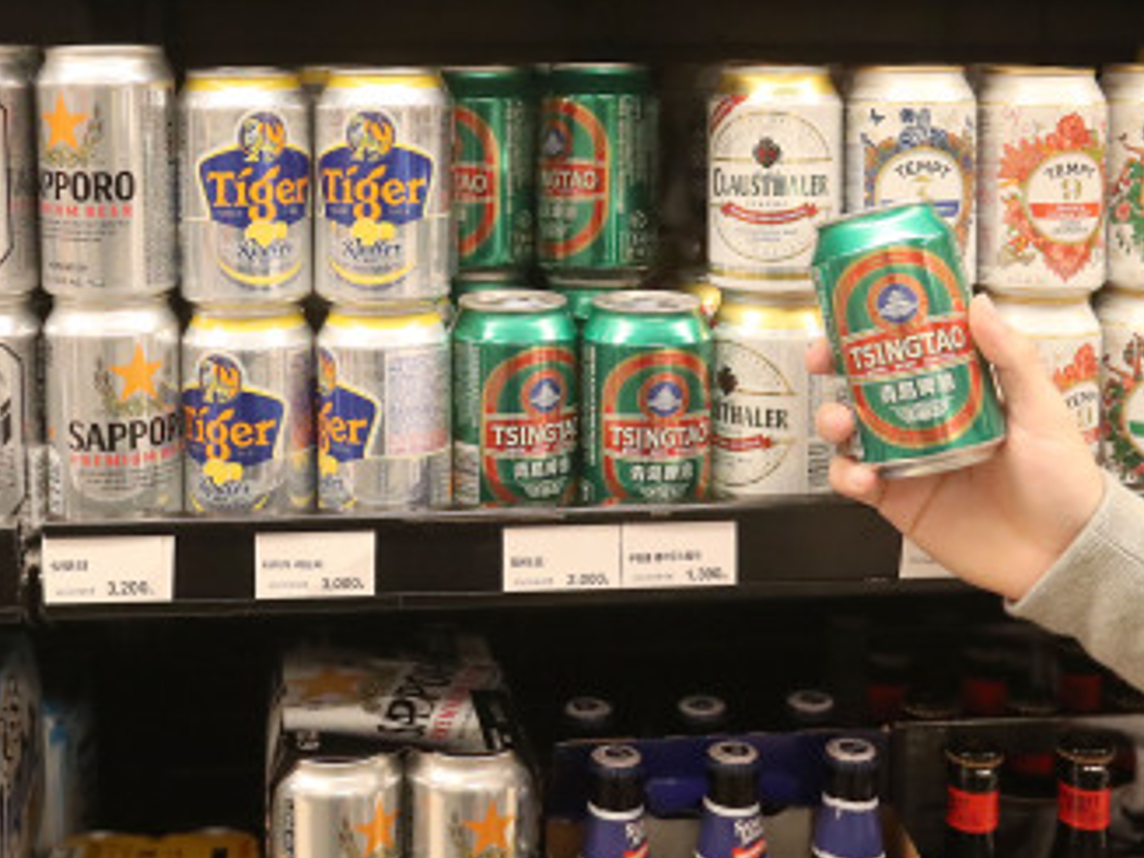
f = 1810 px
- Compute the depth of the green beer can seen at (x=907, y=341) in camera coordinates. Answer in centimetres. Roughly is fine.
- About 83 cm
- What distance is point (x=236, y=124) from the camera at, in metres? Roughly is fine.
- About 0.96 m
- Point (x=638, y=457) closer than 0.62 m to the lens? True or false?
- False
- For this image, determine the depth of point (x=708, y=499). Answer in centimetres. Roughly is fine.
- About 100 cm
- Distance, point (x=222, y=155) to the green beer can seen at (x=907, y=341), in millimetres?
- About 370 mm
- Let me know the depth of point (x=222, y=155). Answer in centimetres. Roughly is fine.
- About 96 cm
